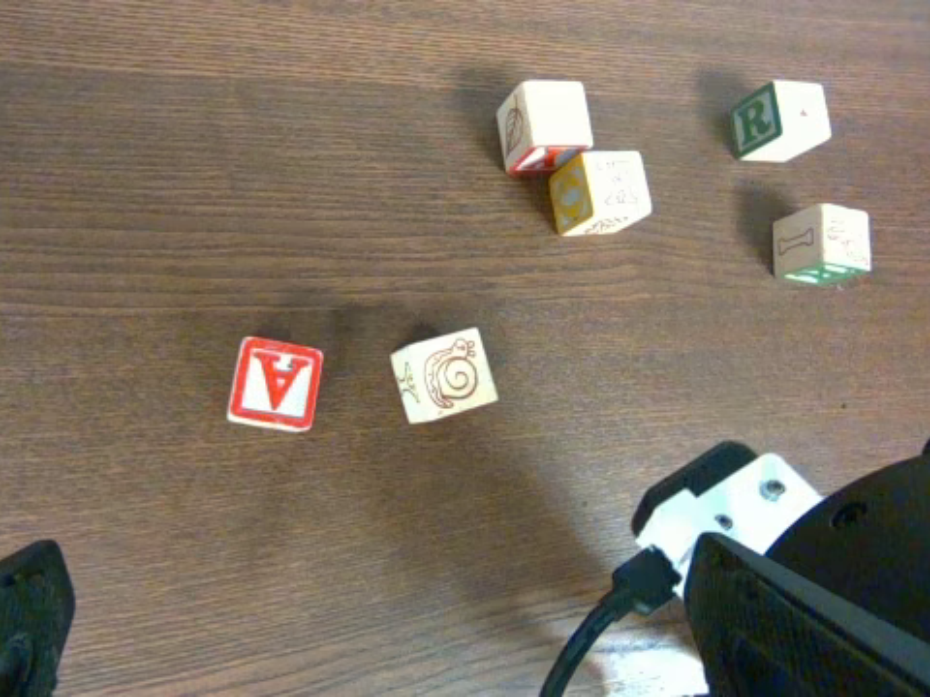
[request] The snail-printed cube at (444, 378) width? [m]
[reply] 0.036 m
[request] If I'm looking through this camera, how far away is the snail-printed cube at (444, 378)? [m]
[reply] 0.244 m
